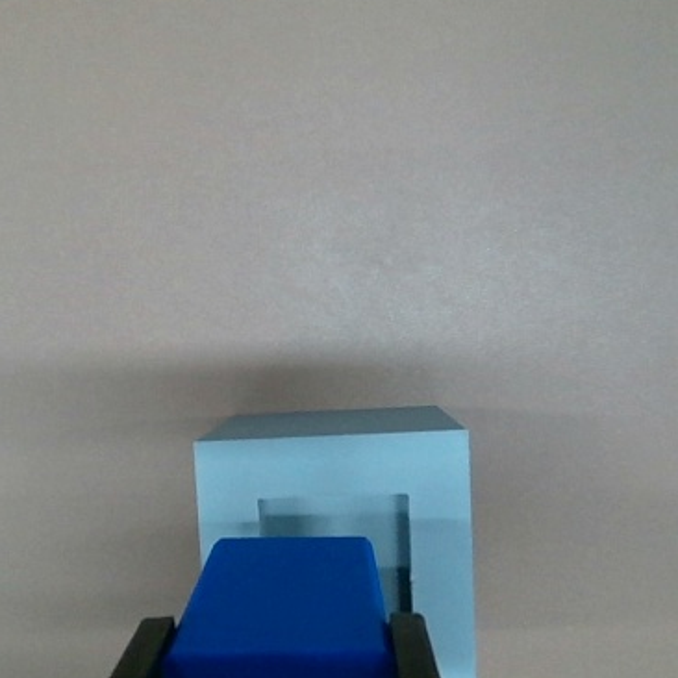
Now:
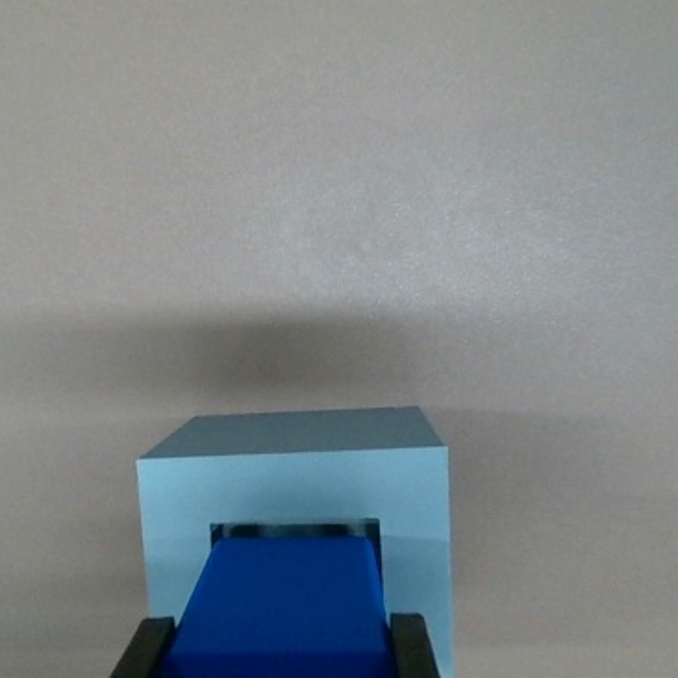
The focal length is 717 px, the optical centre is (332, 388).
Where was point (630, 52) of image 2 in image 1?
[622, 89]
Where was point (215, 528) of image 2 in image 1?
[262, 506]
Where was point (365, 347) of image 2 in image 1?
[388, 352]
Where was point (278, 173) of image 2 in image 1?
[310, 196]
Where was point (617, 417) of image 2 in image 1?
[618, 415]
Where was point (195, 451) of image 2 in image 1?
[243, 438]
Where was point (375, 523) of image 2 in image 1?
[405, 500]
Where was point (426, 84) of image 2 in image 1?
[442, 117]
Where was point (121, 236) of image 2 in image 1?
[168, 253]
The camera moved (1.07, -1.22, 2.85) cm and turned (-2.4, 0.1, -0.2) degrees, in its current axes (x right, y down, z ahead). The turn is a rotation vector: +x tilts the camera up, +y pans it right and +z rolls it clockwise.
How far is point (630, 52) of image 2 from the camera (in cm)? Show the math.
In image 1: (622, 89)
Lens distortion: small
With the camera's turn undone = (622, 89) rotated by (2.4, -0.1, 0.2) degrees = (627, 54)
Disparity in x = 627 - 630 = -3 px, too small to triangulate
Depth by eye ≈ 26.7 cm
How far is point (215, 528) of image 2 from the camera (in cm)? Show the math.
In image 1: (262, 506)
Lens distortion: small
With the camera's turn undone = (262, 506) rotated by (2.4, -0.1, 0.2) degrees = (261, 475)
Disparity in y = 475 - 528 = -53 px
Pixels from centre = 475 - 388 = 87 px
Depth = (focal length × move down - pixels from centre × move ahead) / disparity = (717 × (-1.22) - 87 × 2.85) / (-53) = (-874.74 - 247.95) / (-53) = -1122.69 / (-53) = 21.2 cm
